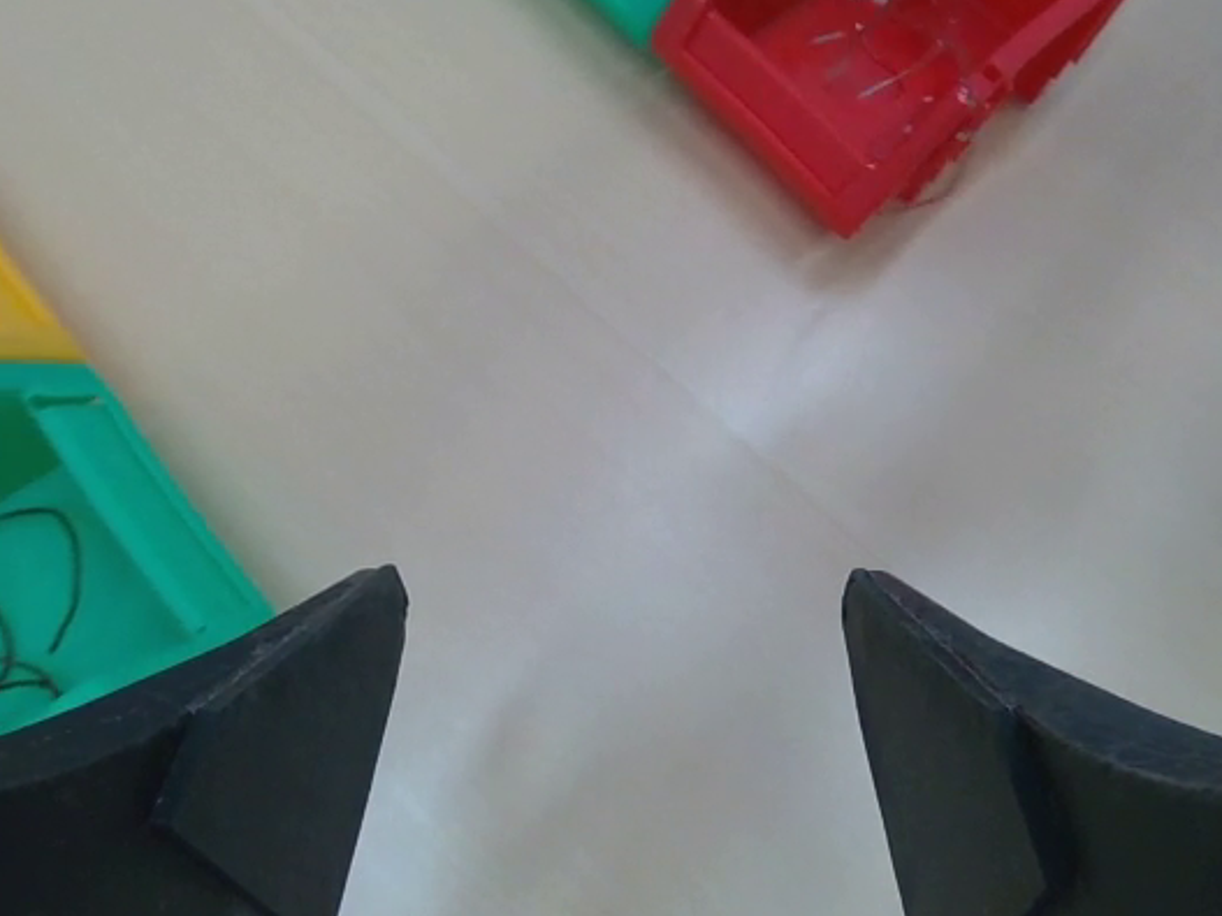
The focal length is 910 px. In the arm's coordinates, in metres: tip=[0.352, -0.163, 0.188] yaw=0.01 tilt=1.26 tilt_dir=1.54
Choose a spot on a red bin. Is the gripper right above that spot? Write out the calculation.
Red bin: pixel (854, 45)
Spot straight below the gripper: (593, 720)
Error right in the image ≈ 0.116 m
Error up in the image ≈ 0.304 m
Image right, in the arm's axes = (cos(yaw), sin(yaw)) = (cos(0.01), sin(0.01)) = (1.000, 0.010)
Image up, in the arm's axes = (-sin(yaw), cos(yaw)) = (-0.010, 1.000)
Move = error right × image right + error up × image up = 0.116 × (1.000, 0.010) + 0.304 × (-0.010, 1.000) = (0.113, 0.305) m
Target = tip + move = (0.352, -0.163) + (0.113, 0.305) = (0.465, 0.142) m
Length of the move = √(0.113² + 0.305²) = 0.325 m
Lined up (within 0.02 m)? 0.325 ≥ 0.02, so no
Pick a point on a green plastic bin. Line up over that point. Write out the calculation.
Green plastic bin: pixel (31, 458)
Spot straight below the gripper: (593, 720)
Error right in the image ≈ -0.189 m
Error up in the image ≈ 0.081 m
Image right, in the arm's axes = (cos(yaw), sin(yaw)) = (cos(0.01), sin(0.01)) = (1.000, 0.010)
Image up, in the arm's axes = (-sin(yaw), cos(yaw)) = (-0.010, 1.000)
Move = error right × image right + error up × image up = -0.189 × (1.000, 0.010) + 0.081 × (-0.010, 1.000) = (-0.190, 0.079) m
Target = tip + move = (0.352, -0.163) + (-0.190, 0.079) = (0.162, -0.084) m
Length of the move = √((-0.190)² + 0.079²) = 0.206 m
Already lined up (within 0.02 m)? 0.206 ≥ 0.02, so no
